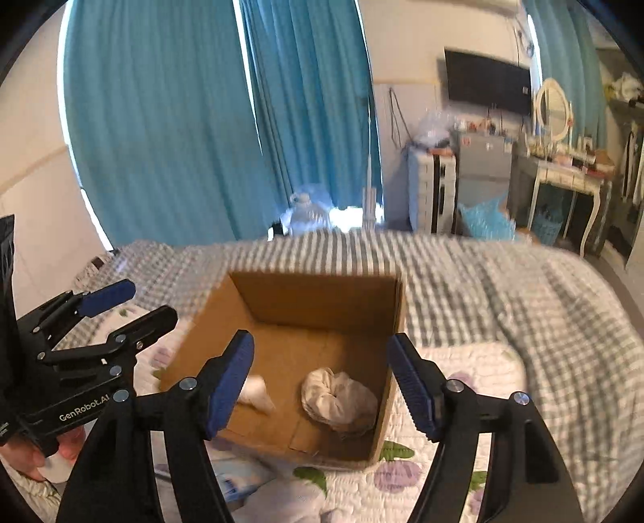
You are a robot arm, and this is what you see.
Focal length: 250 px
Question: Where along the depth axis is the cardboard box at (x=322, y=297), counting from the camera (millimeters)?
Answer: 294

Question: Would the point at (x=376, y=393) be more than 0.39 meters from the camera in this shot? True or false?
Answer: false

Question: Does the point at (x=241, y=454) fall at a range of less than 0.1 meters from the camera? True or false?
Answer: false

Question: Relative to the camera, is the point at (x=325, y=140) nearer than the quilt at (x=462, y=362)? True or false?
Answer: false

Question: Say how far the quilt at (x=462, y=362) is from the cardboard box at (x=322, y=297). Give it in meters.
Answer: 0.201

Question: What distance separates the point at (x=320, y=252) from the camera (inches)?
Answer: 18.5

